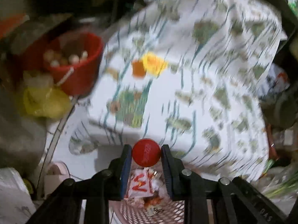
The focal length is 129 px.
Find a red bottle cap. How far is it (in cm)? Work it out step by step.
Location: (146, 155)
Edges: (146, 138), (146, 167)
Apparent span = 167 - 138 = 29 px
True span ≈ 2.9 cm
Depth = focal length * true span / apparent span = 129 * 2.9 / 29 = 12.9 cm
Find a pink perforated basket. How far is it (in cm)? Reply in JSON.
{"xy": [154, 221], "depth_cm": 29.2}
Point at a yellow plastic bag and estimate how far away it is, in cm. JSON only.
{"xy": [44, 103], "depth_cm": 29.6}
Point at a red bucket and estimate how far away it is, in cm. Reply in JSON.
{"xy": [78, 65], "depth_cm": 33.5}
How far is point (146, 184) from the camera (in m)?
0.428
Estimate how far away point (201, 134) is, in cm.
23.2
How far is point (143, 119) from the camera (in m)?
0.213
